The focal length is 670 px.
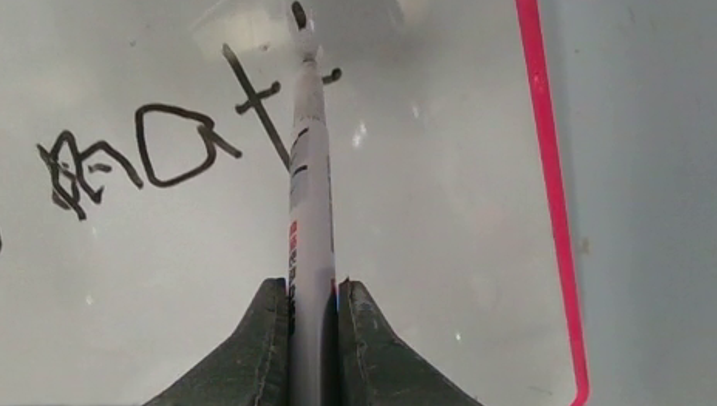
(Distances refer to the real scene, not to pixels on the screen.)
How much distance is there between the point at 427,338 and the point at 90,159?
0.15 meters

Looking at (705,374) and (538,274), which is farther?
(705,374)

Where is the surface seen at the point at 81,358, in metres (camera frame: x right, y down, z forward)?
(-0.117, 0.065, 0.270)

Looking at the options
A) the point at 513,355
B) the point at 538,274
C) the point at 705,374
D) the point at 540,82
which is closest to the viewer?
the point at 540,82

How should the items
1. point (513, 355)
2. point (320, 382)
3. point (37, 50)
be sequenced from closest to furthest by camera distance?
point (320, 382), point (37, 50), point (513, 355)

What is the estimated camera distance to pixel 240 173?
0.22 meters

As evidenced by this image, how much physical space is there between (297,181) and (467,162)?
0.08 m

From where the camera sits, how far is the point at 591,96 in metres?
0.37

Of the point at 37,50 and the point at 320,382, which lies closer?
the point at 320,382

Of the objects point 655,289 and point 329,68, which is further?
point 655,289

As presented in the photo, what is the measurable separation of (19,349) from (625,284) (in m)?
0.30

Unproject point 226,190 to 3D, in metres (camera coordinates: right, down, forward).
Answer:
(-0.045, -0.004, 0.223)

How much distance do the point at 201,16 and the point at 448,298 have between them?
5.76 inches

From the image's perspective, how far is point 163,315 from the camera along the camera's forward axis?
0.26m

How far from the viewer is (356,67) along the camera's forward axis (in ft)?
0.65

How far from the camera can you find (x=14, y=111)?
19.7 centimetres

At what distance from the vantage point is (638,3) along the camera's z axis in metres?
0.37

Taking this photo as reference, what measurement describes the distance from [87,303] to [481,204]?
154mm

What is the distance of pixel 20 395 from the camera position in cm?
28.3

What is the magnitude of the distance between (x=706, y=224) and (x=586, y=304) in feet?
0.24

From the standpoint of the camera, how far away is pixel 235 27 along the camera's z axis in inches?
7.38

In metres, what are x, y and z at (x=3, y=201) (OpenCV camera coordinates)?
(-0.120, -0.001, 0.218)

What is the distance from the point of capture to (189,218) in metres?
0.23
